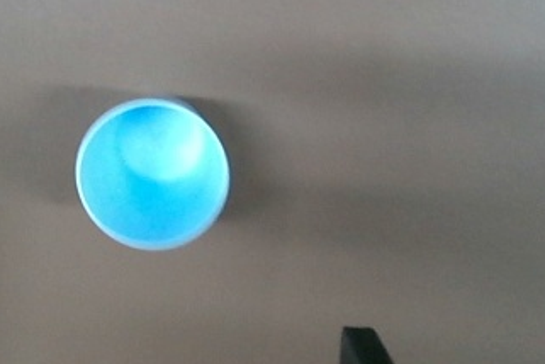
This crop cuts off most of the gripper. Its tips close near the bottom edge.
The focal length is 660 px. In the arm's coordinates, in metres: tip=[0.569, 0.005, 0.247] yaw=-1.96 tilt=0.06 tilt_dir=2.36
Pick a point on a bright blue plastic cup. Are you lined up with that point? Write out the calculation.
Bright blue plastic cup: at (151, 172)
Where the gripper would land: (180, 158)
Error right in the picture ≈ -0.019 m
Error up in the picture ≈ -0.010 m
Picture right, in the arm's axes = (cos(yaw), sin(yaw)) = (cos(-1.96), sin(-1.96)) = (-0.379, -0.925)
Picture up, in the arm's axes = (-sin(yaw), cos(yaw)) = (0.925, -0.379)
Move = error right * picture right + error up * picture up = -0.019 * (-0.379, -0.925) + (-0.010) * (0.925, -0.379) = (-0.002, 0.021) m
Goal = tip + move = (0.569, 0.005) + (-0.002, 0.021) = (0.567, 0.026) m
Distance to move = sqrt((-0.002)^2 + 0.021^2) = 0.021 m
Lined up (within 0.02 m)? 0.021 >= 0.02, so no
